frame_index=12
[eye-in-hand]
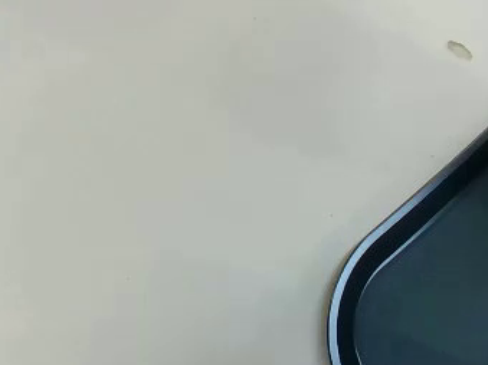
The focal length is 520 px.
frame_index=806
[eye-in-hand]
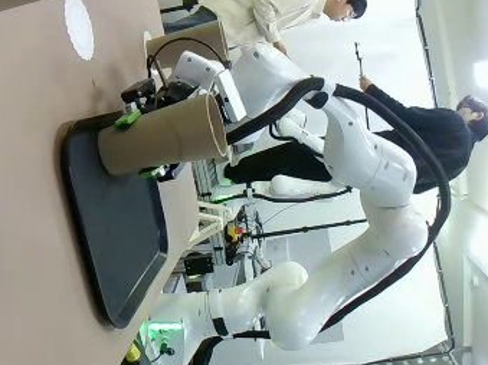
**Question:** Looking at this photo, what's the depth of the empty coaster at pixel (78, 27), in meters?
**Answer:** 0.701 meters

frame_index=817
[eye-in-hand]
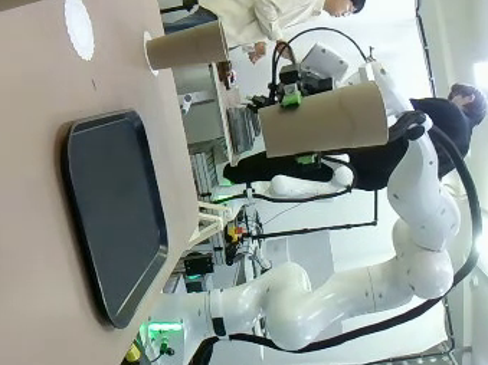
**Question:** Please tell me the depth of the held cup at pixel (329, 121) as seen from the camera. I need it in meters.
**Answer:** 0.669 meters

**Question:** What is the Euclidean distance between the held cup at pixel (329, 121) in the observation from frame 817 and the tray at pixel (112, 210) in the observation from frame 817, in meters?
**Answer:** 0.325 meters

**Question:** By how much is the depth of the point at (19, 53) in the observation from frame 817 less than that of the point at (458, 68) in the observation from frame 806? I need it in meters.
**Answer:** 2.658 meters

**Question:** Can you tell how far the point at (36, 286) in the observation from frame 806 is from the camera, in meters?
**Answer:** 0.449 meters

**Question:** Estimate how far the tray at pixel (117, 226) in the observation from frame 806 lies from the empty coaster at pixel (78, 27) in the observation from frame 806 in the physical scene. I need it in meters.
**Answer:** 0.294 meters

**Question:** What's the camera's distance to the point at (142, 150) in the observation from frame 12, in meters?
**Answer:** 0.257 meters

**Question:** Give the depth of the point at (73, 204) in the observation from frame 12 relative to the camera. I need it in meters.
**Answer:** 0.246 meters

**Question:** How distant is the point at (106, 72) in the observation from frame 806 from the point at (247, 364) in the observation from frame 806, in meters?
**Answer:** 2.934 meters

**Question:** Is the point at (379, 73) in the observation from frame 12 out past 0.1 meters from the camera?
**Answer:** yes

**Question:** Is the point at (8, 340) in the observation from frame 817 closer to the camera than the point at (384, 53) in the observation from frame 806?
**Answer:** yes

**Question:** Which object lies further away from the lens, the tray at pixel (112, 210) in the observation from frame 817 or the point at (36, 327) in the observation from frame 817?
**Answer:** the tray at pixel (112, 210) in the observation from frame 817

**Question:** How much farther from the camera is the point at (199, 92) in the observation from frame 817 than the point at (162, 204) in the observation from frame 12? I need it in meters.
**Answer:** 2.138 meters

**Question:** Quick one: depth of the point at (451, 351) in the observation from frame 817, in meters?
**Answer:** 3.599 meters

